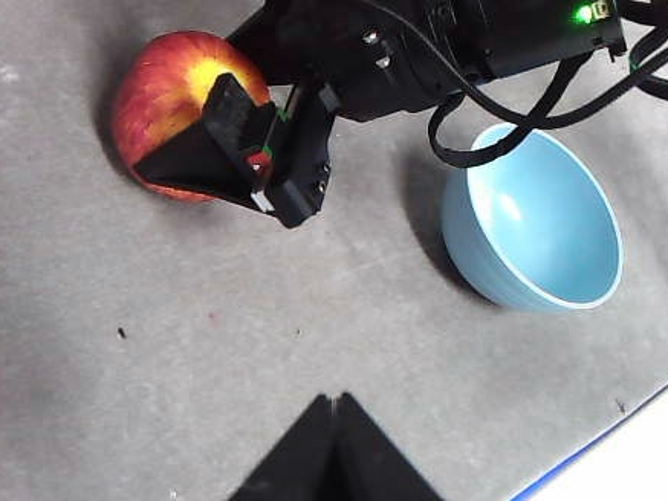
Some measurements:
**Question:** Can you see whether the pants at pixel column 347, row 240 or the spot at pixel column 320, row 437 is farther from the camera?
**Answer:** Not found

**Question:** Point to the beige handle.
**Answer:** No beige handle in this image

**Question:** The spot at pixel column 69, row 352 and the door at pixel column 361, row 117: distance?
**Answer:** No door in this image

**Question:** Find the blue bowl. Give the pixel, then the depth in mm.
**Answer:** column 531, row 220, 474mm

